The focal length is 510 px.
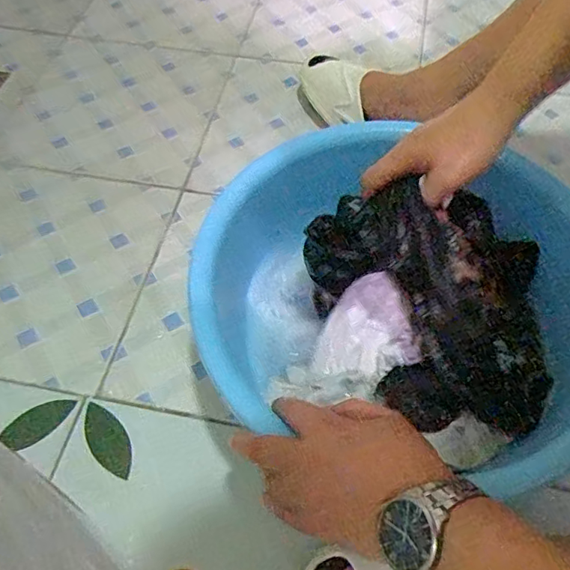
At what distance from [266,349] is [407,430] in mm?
216

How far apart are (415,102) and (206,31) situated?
17.58 inches

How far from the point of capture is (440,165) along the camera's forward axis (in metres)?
0.42

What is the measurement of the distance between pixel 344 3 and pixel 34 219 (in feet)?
2.16

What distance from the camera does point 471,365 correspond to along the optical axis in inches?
19.00

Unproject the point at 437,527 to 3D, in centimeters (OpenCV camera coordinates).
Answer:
(8.5, 13.5, 28.6)

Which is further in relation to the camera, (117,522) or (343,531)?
(117,522)

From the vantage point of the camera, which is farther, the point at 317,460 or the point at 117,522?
the point at 117,522

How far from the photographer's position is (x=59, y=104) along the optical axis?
807 mm

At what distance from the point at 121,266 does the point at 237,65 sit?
1.361 feet

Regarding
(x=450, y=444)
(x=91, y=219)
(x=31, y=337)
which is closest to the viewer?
(x=450, y=444)

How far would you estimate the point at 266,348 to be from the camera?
53.4cm

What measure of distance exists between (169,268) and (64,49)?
0.47m

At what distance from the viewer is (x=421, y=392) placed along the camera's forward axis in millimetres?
482

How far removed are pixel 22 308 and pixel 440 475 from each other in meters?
0.49

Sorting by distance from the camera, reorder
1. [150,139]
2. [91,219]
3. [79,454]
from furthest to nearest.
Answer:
[150,139]
[91,219]
[79,454]

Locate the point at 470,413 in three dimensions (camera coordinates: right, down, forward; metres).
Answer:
(0.168, 0.116, 0.465)

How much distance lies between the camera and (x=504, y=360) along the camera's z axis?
478 millimetres

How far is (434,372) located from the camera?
488 mm

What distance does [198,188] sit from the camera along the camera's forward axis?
700 mm

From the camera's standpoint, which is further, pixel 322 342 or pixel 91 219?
pixel 91 219

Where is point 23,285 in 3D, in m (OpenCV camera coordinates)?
(-0.309, 0.001, 0.609)

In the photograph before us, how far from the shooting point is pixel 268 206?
0.53 meters
